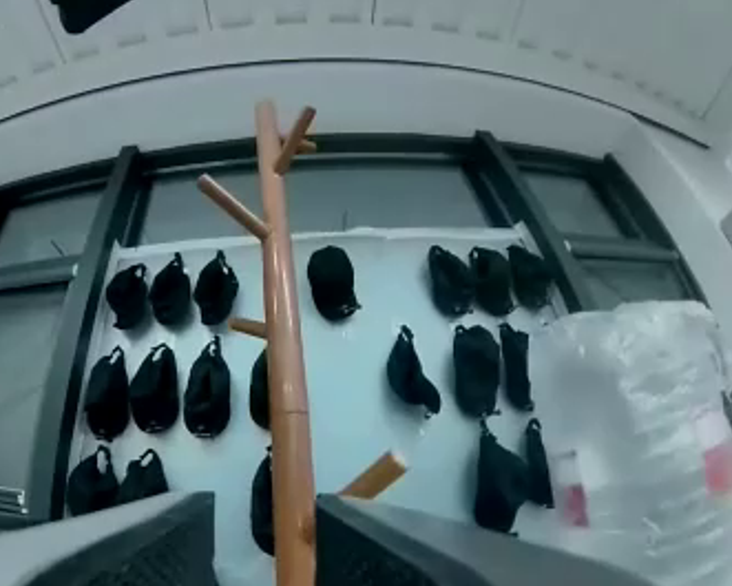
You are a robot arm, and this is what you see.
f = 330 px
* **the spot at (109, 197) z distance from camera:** 1.020m.
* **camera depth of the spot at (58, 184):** 1.170m.
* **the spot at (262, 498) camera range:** 0.671m.
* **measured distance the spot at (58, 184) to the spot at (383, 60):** 1.635m.
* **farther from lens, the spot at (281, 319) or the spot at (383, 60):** The spot at (383, 60).
